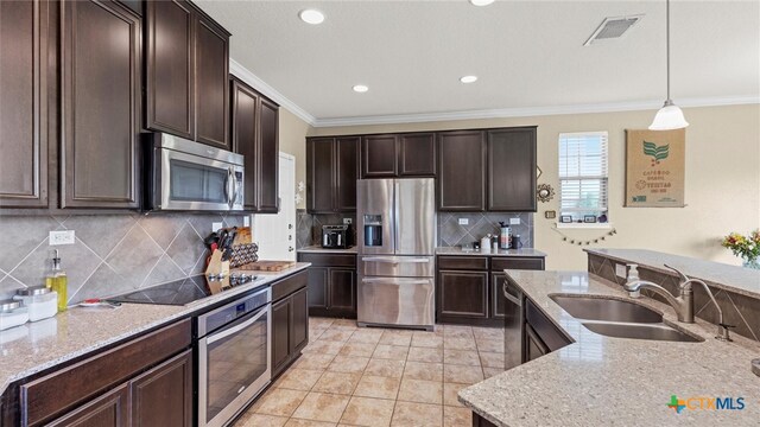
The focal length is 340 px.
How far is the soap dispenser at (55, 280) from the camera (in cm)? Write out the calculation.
Endpoints: (56, 249), (58, 311)
True size ≈ 29.6 cm
Size in pixels = sqrt((58 - 56)^2 + (311 - 249)^2) = 62 px
Distance = focal length * true size / size in pixels = 340 * 29.6 / 62 = 162.3 cm
